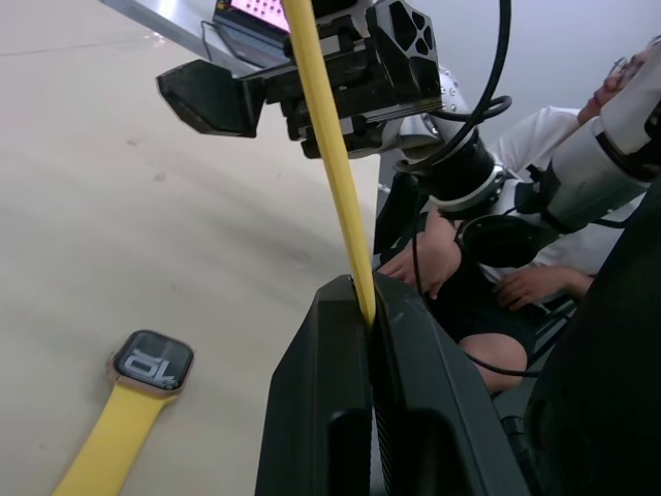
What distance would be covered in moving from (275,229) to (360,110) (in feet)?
0.630

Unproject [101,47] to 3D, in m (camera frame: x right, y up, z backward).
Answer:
(-0.278, 0.250, -0.495)

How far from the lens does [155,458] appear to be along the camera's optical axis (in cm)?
17.4

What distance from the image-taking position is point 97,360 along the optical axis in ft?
0.640

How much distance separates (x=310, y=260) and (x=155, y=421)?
0.188m

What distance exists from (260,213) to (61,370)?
215 mm

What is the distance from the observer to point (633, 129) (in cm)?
26.0

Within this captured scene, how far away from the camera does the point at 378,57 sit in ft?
0.593

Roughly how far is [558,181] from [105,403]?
0.338 m

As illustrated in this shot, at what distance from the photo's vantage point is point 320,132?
0.200 feet

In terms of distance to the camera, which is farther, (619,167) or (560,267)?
(560,267)

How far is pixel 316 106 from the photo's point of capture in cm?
6.0

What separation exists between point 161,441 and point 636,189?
33.8 centimetres

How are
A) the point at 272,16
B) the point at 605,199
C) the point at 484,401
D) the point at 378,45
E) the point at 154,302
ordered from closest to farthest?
the point at 484,401, the point at 378,45, the point at 154,302, the point at 605,199, the point at 272,16

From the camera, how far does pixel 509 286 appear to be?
0.978m

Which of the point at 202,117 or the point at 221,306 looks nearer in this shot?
the point at 202,117

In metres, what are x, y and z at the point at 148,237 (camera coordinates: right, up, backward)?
(-0.123, 0.007, -0.278)

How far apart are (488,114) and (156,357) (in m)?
0.271

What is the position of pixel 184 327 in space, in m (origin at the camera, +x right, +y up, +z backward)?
(-0.082, -0.046, -0.234)

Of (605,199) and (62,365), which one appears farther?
(605,199)

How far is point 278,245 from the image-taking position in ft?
1.129

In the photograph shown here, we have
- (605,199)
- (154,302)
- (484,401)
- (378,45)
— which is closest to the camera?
(484,401)

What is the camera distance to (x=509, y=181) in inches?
13.80
